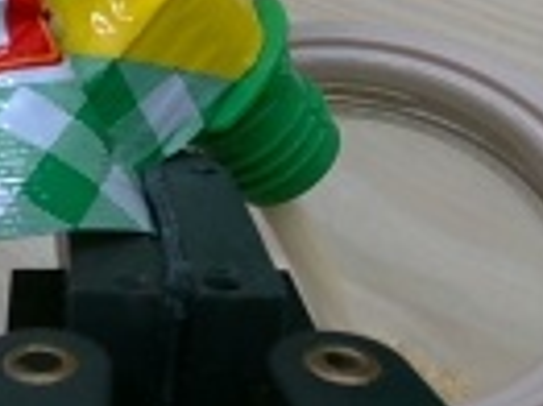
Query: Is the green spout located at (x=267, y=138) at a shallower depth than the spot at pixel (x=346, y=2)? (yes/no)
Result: yes
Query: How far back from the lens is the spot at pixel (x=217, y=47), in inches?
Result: 3.8 in
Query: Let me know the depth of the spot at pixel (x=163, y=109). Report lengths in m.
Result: 0.095 m
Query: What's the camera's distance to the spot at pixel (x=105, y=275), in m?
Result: 0.081 m
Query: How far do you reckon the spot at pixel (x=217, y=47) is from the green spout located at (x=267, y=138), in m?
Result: 0.018 m
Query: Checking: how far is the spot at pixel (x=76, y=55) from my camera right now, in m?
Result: 0.085 m
